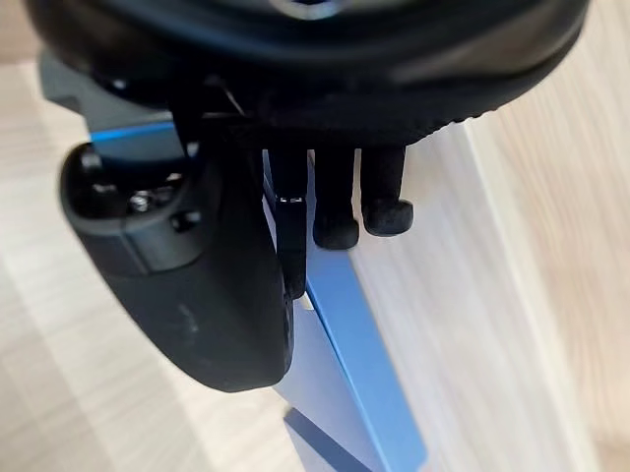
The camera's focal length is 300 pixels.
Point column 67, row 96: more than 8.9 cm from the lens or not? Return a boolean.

False

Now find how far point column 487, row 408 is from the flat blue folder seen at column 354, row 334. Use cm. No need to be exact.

7 cm

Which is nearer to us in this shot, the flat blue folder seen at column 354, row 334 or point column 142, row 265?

Point column 142, row 265

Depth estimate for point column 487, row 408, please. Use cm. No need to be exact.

14 cm

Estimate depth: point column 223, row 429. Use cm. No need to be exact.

38 cm

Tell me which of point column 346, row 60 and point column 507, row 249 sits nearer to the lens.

Point column 346, row 60

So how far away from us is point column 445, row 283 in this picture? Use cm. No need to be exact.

13 cm

